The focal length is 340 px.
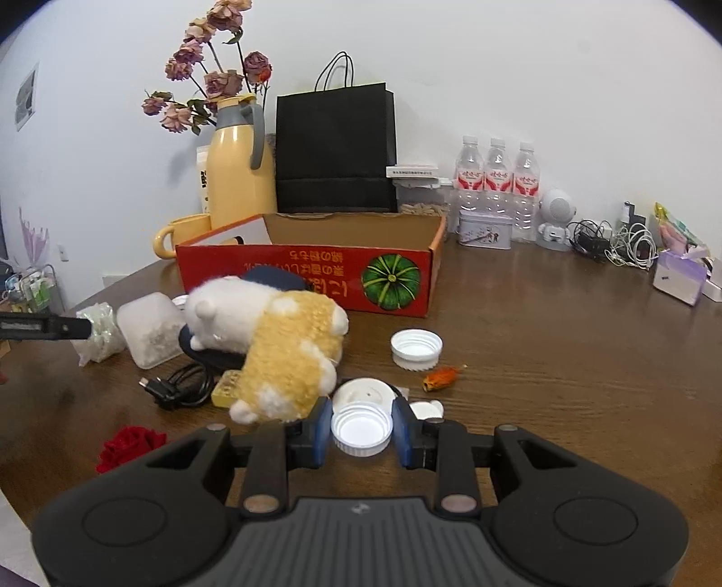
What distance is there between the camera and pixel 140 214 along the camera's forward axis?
0.948 meters

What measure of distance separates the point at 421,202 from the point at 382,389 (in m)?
0.503

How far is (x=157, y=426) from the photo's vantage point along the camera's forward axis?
199 millimetres

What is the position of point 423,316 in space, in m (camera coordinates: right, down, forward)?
(0.062, -0.009, 0.338)

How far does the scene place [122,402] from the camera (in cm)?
21.9

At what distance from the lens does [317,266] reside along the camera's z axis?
34.2cm

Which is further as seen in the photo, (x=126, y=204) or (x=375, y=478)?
(x=126, y=204)

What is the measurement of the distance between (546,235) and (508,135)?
240 millimetres

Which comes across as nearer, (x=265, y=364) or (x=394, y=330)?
(x=265, y=364)

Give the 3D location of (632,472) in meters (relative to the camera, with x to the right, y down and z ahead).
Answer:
(0.170, 0.092, 0.144)

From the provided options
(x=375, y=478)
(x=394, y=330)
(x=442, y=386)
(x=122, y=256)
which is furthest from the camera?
(x=122, y=256)

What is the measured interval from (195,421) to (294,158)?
0.619 meters

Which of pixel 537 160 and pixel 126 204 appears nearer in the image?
pixel 537 160

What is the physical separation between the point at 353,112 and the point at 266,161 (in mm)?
201

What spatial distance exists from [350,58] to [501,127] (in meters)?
0.380

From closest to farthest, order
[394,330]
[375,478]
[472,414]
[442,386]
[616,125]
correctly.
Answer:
1. [375,478]
2. [472,414]
3. [442,386]
4. [394,330]
5. [616,125]

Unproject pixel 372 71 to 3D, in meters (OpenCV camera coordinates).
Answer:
(0.024, -0.587, 0.613)

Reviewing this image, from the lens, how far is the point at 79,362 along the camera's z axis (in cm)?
25.4

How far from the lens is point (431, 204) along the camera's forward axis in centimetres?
61.4

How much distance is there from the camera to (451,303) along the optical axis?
0.374 metres

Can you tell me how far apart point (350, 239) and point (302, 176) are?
0.763 ft

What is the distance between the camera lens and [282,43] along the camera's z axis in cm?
60.9

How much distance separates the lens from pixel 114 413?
20.6cm
